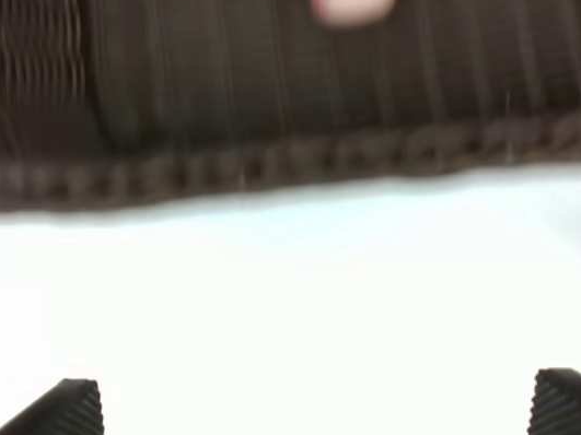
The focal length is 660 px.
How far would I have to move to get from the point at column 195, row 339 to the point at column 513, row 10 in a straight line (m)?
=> ~0.199 m.
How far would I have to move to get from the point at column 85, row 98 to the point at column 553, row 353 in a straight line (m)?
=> ~0.230 m.
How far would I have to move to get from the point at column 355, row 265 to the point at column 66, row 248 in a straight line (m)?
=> ~0.126 m.
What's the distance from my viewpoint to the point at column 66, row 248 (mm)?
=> ~292 mm.
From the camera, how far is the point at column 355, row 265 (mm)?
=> ~289 mm.
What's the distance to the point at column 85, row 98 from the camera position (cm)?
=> ~29.2 cm.
